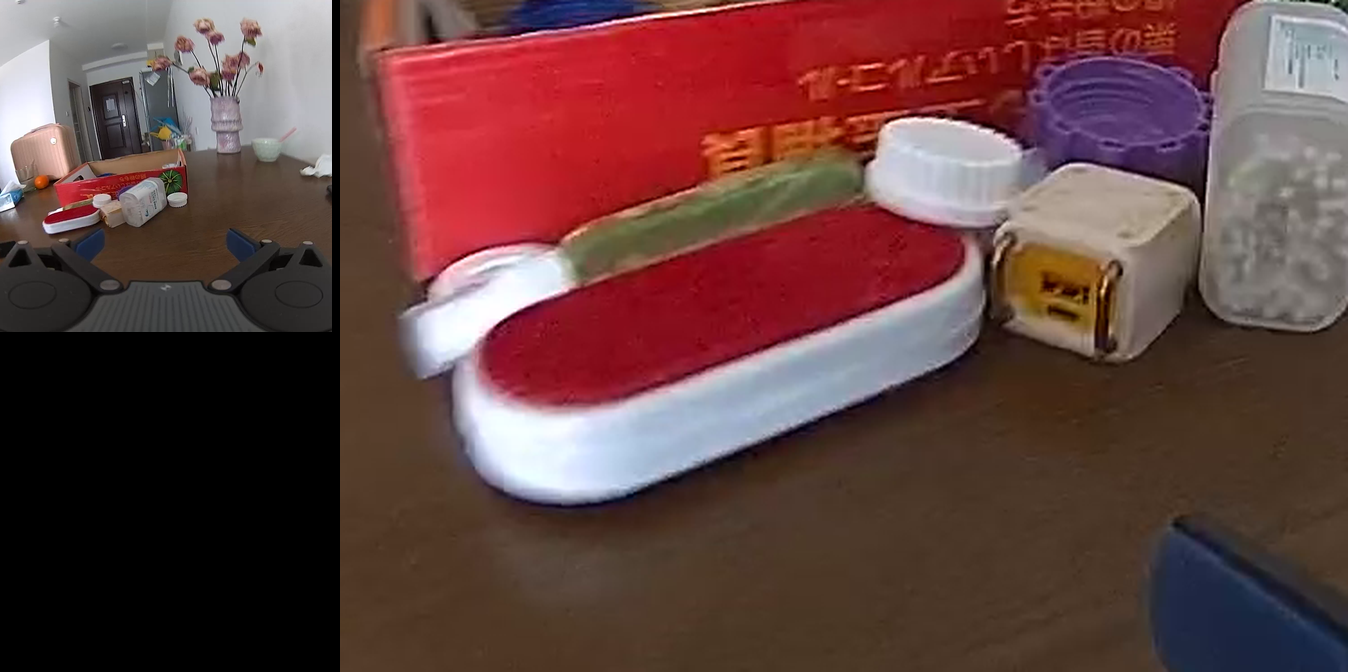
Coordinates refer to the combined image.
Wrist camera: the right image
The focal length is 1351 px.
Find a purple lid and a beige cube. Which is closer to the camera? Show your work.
Purple lid: at (1113, 114), depth ~ 36.1 cm
Beige cube: at (1095, 255), depth ~ 31.2 cm
Depths: 31.2 < 36.1
Closer: beige cube
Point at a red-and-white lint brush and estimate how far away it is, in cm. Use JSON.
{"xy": [716, 336], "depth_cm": 29.1}
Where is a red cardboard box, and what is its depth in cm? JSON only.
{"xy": [879, 56], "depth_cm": 38.0}
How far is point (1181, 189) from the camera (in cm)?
32.8
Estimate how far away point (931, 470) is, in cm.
28.7
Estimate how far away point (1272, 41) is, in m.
0.333
